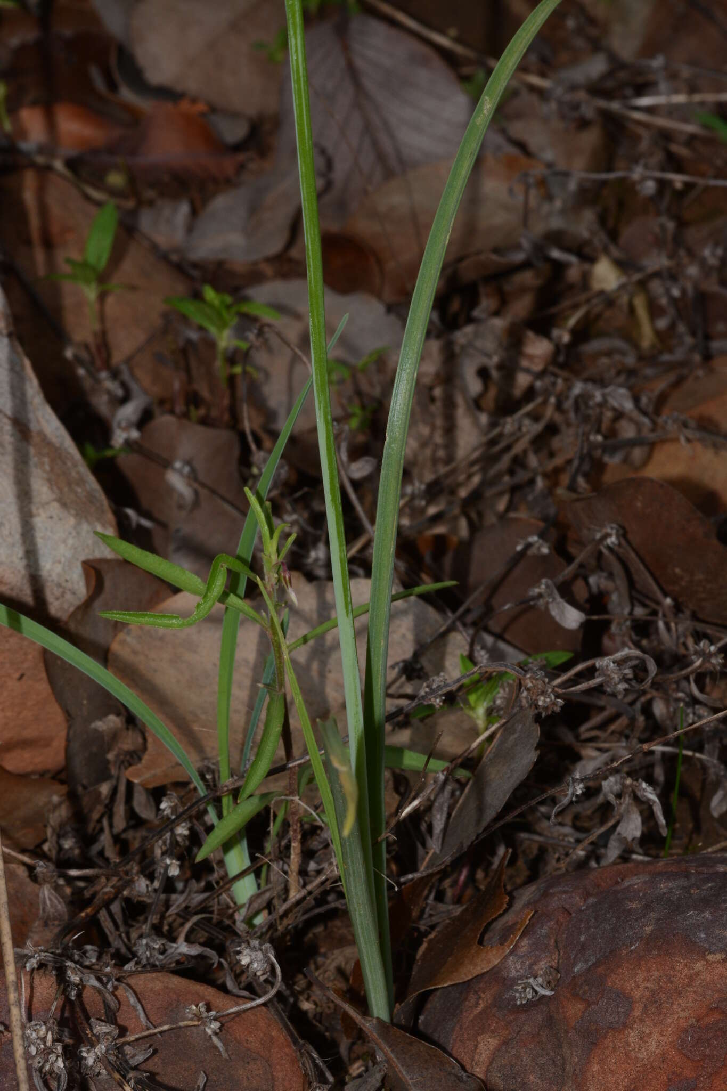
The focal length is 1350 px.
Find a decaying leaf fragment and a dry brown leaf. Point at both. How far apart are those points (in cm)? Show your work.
Decaying leaf fragment: at (493, 782), depth ≈ 24.1 cm
Dry brown leaf: at (197, 658), depth ≈ 27.0 cm
Gap across the image ≈ 5.9 cm
Depth gap = 27.0 - 24.1 = 2.9 cm
Total distance = sqrt(gap across the image^2 + depth gap^2) = sqrt(5.9^2 + 2.9^2) = 6.6 cm
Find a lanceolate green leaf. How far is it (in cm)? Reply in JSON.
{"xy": [101, 237], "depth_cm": 35.3}
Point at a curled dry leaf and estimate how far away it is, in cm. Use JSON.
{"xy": [184, 492], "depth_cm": 30.9}
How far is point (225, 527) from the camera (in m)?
0.305
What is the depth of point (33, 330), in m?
0.354
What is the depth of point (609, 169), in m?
0.414
